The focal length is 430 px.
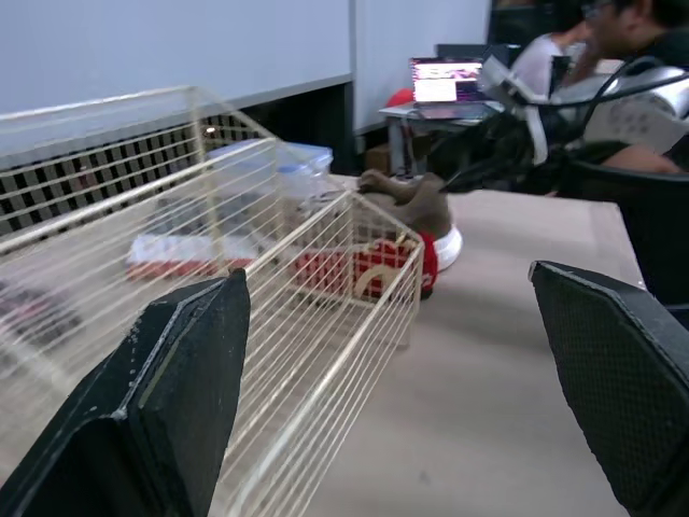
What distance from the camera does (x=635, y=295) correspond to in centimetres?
7.3

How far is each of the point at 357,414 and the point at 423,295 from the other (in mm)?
169

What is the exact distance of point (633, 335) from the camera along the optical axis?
0.218 feet

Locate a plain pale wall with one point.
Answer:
(160, 44)

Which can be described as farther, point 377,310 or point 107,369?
point 377,310

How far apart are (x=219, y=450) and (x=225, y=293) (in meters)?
0.03

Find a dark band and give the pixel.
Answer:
(312, 113)

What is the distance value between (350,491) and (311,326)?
169mm

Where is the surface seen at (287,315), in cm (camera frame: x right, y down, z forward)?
(-5.9, 6.0, 42.4)

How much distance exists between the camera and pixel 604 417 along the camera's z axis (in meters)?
0.07

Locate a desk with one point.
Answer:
(396, 111)

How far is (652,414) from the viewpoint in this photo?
6.3cm

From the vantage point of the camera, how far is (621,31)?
0.92m

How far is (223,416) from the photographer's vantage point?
0.258 ft

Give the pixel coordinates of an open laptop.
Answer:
(447, 81)

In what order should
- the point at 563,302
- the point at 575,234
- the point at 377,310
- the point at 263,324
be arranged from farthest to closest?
the point at 575,234 > the point at 263,324 > the point at 377,310 > the point at 563,302

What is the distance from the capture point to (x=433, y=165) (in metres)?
0.45

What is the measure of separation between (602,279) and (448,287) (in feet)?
1.30

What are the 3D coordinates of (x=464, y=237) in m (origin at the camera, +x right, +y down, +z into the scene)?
(0.159, -0.023, 0.576)

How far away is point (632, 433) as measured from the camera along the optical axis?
67mm

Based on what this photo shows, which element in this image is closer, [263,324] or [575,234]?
[263,324]
